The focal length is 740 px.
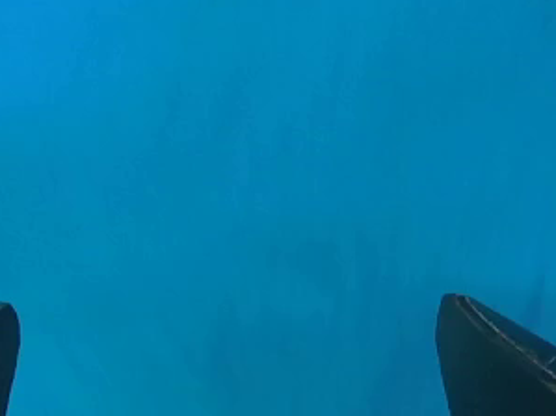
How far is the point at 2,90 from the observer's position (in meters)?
0.340

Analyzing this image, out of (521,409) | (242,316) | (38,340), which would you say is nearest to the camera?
(521,409)

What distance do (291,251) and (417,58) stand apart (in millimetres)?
89

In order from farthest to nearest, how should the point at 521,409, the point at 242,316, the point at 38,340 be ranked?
the point at 38,340
the point at 242,316
the point at 521,409

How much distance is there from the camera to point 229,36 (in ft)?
0.994

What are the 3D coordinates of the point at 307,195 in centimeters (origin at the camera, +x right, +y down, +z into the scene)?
(1.2, -0.5, 29.2)

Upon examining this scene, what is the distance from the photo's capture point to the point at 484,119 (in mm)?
271

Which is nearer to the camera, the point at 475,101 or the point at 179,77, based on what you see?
the point at 475,101

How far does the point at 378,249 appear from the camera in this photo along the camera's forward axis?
11.17 inches

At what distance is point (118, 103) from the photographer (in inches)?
12.58

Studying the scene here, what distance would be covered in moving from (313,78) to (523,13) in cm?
8.0

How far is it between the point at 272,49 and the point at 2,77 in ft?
0.438

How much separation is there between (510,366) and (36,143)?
10.71 inches

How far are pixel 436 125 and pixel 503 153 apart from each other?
26mm

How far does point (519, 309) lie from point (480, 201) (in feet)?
0.135

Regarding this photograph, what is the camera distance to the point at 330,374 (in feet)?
0.949

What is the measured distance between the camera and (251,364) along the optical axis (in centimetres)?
30.0

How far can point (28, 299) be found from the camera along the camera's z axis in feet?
1.095

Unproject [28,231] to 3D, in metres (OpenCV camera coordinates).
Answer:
(-0.115, 0.011, 0.334)

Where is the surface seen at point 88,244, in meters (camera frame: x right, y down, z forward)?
(-0.084, 0.016, 0.324)

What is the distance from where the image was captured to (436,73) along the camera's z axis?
0.277 m

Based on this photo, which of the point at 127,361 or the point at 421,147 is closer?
the point at 421,147

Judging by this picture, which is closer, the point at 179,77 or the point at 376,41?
the point at 376,41
